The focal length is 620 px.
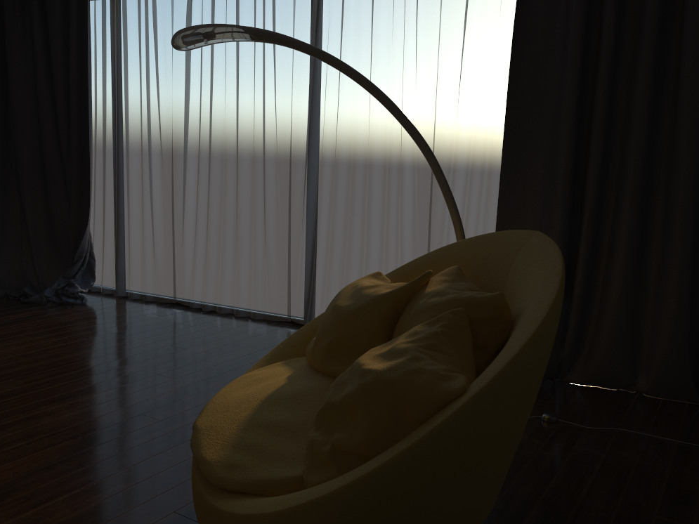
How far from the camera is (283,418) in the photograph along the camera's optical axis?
1.89 meters

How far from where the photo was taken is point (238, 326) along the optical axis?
4.64m

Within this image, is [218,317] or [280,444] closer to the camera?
[280,444]

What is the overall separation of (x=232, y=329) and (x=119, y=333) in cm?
73

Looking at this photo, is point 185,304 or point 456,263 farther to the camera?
point 185,304

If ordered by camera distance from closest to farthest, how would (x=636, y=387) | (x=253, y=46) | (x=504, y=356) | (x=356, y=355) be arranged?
(x=504, y=356) < (x=356, y=355) < (x=636, y=387) < (x=253, y=46)

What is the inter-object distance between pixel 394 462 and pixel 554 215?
228 centimetres

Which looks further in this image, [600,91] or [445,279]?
[600,91]

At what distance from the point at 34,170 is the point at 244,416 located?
177 inches

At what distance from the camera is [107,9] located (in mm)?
5149

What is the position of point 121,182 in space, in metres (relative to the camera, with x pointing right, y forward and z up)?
(-1.86, 5.34, 0.66)

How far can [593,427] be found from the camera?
9.48ft

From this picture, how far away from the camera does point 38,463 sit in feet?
8.32

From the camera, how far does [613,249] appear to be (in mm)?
3209

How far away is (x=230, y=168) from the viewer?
479 centimetres

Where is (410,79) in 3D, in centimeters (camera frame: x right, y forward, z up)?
(40, 399, 119)

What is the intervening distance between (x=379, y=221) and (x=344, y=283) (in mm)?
516

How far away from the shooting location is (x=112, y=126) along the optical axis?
5.31 m

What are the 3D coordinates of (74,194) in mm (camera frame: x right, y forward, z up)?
(-2230, 5336, 549)

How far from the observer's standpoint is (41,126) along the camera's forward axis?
5395 millimetres

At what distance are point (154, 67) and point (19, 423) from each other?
121 inches

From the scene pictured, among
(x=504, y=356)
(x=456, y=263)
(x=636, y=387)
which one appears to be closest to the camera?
(x=504, y=356)

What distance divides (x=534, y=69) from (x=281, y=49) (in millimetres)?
1948
